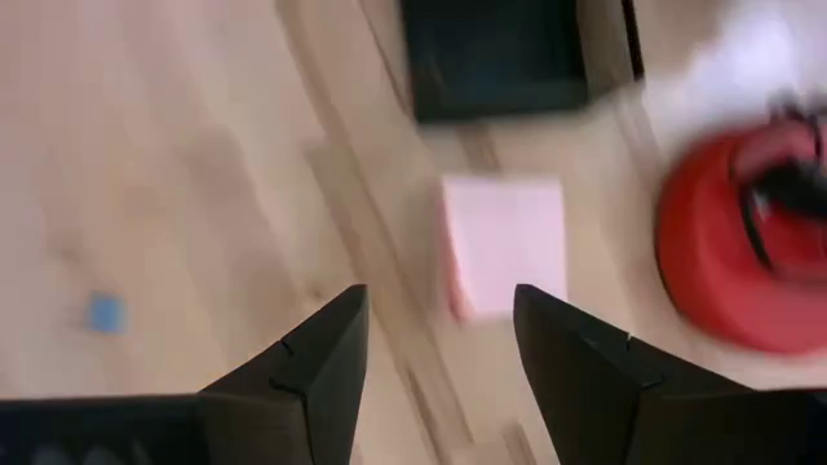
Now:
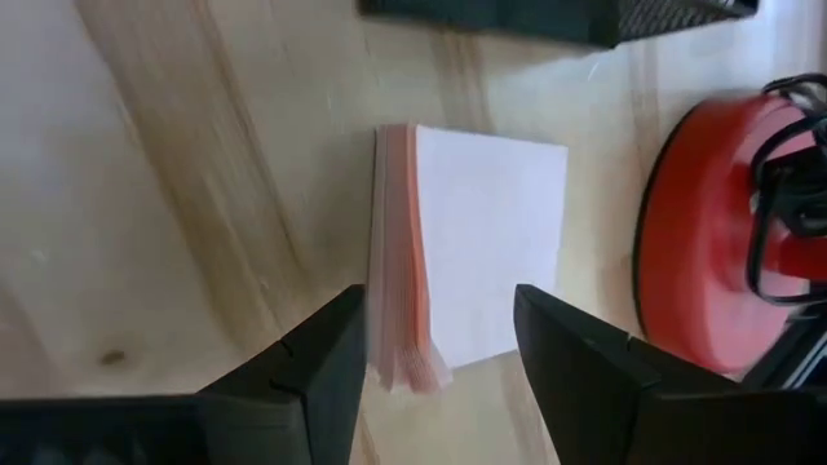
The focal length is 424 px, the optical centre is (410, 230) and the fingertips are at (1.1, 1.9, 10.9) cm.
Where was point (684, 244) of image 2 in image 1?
[690, 242]
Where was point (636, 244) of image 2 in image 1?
[655, 246]
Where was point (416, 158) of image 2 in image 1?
[448, 205]
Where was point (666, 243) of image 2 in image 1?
[677, 243]
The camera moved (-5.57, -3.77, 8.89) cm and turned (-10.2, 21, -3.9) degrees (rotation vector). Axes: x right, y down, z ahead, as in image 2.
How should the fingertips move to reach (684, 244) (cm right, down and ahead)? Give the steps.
Match in image 1: (690, 242)
Lens distortion: small
Without the rotation = (690, 242) rotated by (10.2, -21, 3.9) degrees = (506, 181)
Parallax in x = 506 - 684 = -178 px
Pixels from centre = 506 - 410 = 96 px
Depth = (focal length × move right - pixels from centre × move ahead) / parallax = (424 × (-5.57) - 96 × 8.89) / (-178) = (-2361.68 - 853.44) / (-178) = -3215.12 / (-178) = 18.1 cm
Right of the camera ≈ 11.9 cm
Down from the camera ≈ 0.6 cm
From the fingertips = (right, down, depth) - fingertips = (11.9, 0.6, 18.1) - (1.1, 1.9, 10.9) = (10.8, -1.3, 7.2) cm
Between the fingers? no
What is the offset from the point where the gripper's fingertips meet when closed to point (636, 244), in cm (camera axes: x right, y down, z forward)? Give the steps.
Match in image 1: (655, 246)
Lens distortion: small
Without the rotation = (655, 246) rotated by (10.2, -21, 3.9) degrees = (479, 182)
Parallax in x = 479 - 636 = -157 px
Pixels from centre = 479 - 410 = 69 px
Depth = (focal length × move right - pixels from centre × move ahead) / parallax = (424 × (-5.57) - 69 × 8.89) / (-157) = (-2361.68 - 613.41) / (-157) = -2975.09 / (-157) = 18.9 cm
Right of the camera = (x - centre x) × depth / focal length = (636 - 410) × 18.9 / 424 = 10.1 cm
Down from the camera = (y - centre y) × depth / focal length = (244 - 230) × 18.9 / 424 = 0.6 cm
From the fingertips = (right, down, depth) - fingertips = (10.1, 0.6, 18.9) - (1.1, 1.9, 10.9) = (9.0, -1.3, 8.0) cm
Between the fingers? no
